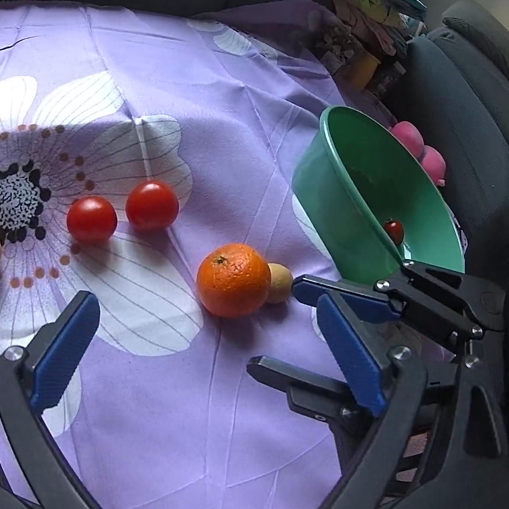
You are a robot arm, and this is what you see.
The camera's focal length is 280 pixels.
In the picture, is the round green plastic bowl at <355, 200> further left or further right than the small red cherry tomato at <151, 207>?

right

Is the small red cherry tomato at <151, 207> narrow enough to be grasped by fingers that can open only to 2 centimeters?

no

